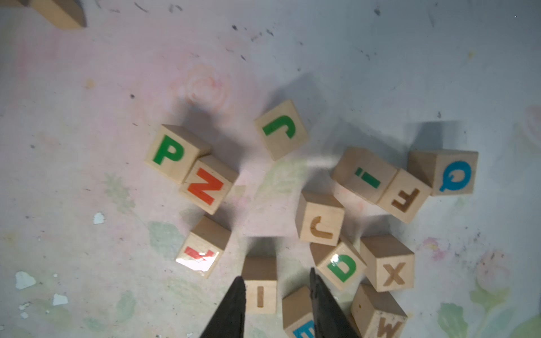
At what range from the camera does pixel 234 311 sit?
0.233 ft

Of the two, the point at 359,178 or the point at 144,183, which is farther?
the point at 144,183

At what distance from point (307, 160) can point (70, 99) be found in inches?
7.73

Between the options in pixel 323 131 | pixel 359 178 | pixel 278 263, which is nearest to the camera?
pixel 359 178

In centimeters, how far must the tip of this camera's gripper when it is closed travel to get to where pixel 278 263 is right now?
8.8

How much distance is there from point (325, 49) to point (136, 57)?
0.477 ft

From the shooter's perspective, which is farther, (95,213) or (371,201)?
(95,213)

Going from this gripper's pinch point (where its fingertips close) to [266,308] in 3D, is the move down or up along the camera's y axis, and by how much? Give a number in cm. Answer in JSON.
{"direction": "down", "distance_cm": 5.2}

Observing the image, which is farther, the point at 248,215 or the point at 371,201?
the point at 248,215

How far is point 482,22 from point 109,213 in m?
0.337

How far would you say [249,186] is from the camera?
16.5 cm

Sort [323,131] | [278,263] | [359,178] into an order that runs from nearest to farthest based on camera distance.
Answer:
1. [359,178]
2. [323,131]
3. [278,263]

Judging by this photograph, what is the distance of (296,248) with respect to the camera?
176 millimetres

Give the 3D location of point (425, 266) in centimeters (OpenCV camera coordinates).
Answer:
(14.7, 8.4, 18.2)

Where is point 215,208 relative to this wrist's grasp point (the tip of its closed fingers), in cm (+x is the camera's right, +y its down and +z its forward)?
(-4.2, -2.7, 4.3)

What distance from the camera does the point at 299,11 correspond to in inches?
5.56

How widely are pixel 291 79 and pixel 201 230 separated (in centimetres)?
13.1

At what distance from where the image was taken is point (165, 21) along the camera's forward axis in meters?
0.142

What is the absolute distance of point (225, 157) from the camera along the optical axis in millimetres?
160

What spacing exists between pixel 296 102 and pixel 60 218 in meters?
0.229

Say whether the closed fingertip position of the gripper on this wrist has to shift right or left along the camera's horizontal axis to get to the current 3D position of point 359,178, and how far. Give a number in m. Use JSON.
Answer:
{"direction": "right", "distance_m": 0.062}

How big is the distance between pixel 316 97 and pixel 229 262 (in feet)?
0.515

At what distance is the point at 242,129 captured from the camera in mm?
156

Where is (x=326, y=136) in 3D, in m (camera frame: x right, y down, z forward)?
(0.045, -0.028, 0.158)

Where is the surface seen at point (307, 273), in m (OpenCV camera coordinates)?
(0.034, 0.090, 0.181)

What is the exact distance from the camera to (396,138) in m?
0.159

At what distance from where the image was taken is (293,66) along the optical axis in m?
0.148
